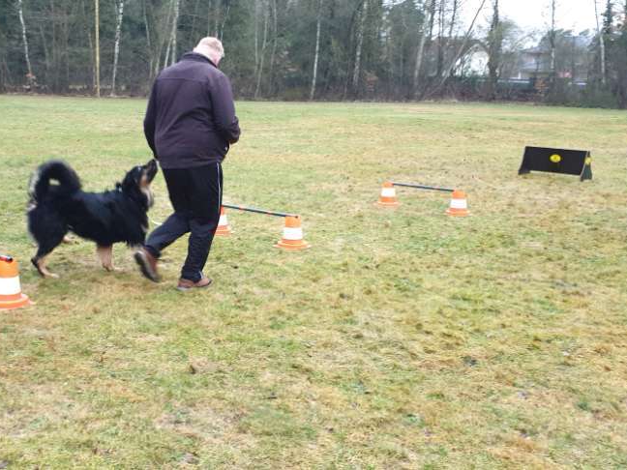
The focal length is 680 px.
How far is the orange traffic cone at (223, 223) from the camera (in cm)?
739.8
